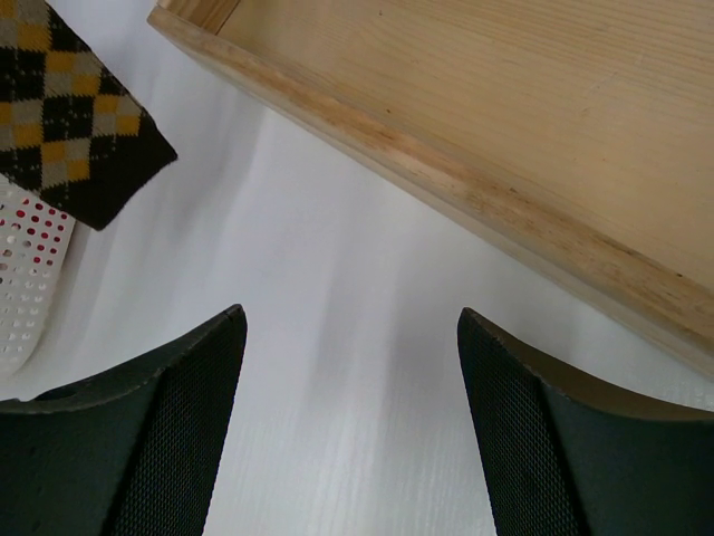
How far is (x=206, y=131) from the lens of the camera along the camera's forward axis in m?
0.358

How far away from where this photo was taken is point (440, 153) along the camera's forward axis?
7.57 inches

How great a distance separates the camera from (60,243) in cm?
39.1

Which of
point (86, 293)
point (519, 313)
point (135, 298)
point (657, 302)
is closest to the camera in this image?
point (657, 302)

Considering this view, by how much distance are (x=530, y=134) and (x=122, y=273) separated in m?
0.324

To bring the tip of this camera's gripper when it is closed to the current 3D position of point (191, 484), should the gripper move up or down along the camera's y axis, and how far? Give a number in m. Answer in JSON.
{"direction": "down", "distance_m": 0.033}

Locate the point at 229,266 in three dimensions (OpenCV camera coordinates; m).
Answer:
(-0.090, -0.001, 0.304)

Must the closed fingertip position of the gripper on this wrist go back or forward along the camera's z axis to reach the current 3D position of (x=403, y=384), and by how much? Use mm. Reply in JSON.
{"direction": "forward", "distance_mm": 74}

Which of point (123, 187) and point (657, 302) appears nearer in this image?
point (657, 302)

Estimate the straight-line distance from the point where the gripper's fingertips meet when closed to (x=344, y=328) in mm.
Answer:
101

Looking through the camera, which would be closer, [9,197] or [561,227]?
[561,227]

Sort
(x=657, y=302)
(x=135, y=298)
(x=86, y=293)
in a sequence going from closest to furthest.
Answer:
(x=657, y=302) < (x=135, y=298) < (x=86, y=293)

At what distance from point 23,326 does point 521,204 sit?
1.325ft

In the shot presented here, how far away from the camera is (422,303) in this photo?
9.07 inches

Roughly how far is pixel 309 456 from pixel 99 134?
0.663 ft

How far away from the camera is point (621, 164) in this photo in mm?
199

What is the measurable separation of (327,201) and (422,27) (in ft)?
0.412

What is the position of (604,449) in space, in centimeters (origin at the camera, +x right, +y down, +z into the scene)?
(3.5, 2.6, 6.2)

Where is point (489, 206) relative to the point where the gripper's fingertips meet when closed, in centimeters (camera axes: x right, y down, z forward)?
(5.5, -4.2, 2.4)

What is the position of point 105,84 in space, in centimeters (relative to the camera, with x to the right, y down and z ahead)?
(-12.7, -9.2, 21.7)

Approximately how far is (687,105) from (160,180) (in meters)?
0.363

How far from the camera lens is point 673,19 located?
205 mm

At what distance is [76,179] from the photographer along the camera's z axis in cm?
22.2

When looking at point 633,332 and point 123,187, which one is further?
point 123,187

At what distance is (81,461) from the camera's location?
0.062 metres

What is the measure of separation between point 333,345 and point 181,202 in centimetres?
18.8

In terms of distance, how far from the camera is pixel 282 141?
312 millimetres
